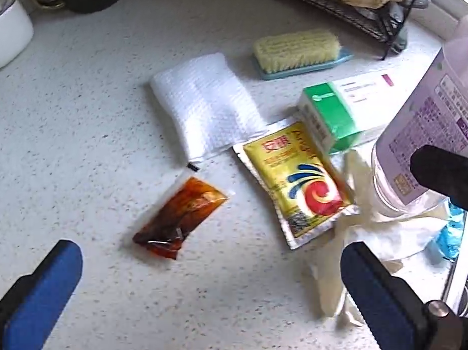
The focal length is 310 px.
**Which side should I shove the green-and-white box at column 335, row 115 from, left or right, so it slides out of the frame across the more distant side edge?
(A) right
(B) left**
(A) right

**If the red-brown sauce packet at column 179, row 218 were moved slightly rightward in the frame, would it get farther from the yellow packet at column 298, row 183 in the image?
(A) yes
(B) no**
(B) no

